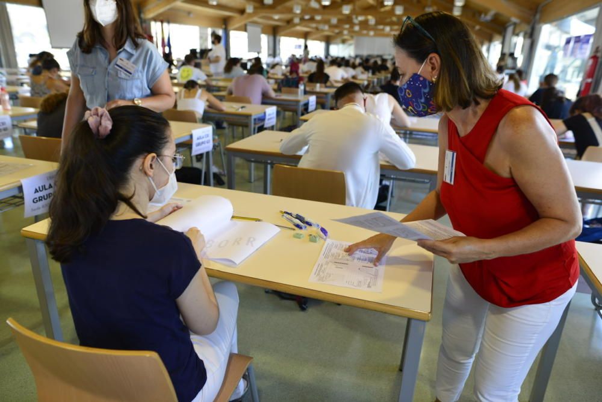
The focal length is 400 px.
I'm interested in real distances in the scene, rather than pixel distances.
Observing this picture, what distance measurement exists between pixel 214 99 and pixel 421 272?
3.65 meters

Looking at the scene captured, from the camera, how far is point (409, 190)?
421cm

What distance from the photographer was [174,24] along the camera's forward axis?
1320cm

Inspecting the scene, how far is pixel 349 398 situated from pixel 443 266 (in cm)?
134

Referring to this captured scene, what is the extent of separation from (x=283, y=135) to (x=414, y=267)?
2.08 meters

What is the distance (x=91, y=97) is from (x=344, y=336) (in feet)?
5.61

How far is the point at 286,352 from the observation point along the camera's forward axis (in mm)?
1856

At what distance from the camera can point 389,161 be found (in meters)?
2.47

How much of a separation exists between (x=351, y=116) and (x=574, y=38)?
24.6ft

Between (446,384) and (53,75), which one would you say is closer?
(446,384)

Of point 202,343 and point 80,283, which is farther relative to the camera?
point 202,343

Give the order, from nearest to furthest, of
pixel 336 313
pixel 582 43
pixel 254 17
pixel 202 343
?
pixel 202 343
pixel 336 313
pixel 582 43
pixel 254 17

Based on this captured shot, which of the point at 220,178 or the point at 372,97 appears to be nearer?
the point at 372,97

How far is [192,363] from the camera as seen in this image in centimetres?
95

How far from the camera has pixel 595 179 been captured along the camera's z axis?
2330mm

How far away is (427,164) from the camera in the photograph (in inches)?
98.8

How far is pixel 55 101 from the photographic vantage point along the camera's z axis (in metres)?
2.85

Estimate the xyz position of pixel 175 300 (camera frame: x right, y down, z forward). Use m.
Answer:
(-0.28, 0.22, 0.87)

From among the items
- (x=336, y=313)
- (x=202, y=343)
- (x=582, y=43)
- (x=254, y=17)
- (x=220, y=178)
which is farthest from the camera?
(x=254, y=17)

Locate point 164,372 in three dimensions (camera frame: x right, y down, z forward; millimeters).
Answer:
(-249, 312, 722)

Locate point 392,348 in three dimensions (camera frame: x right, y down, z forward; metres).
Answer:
(0.44, 0.70, 1.89)

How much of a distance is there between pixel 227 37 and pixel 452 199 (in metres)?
16.0

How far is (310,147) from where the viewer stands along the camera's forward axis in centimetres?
219
